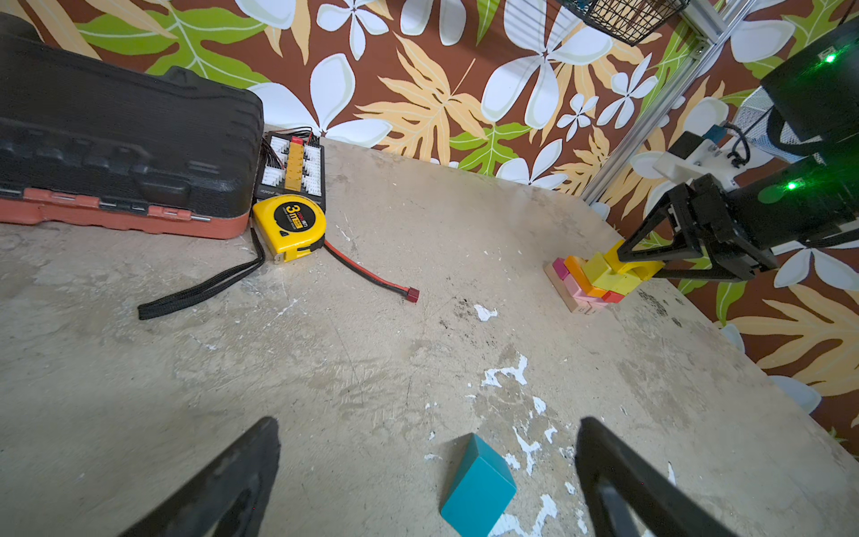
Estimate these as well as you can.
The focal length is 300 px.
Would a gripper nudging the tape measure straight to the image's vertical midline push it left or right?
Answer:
right
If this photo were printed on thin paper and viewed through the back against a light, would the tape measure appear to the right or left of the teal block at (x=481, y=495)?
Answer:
right
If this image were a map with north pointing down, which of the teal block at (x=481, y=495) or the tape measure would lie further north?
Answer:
the teal block
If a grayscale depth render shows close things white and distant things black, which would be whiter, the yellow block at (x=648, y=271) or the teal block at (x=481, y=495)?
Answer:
the teal block
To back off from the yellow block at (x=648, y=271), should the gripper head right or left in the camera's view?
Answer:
left
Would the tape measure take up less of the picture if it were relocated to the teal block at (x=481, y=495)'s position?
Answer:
no
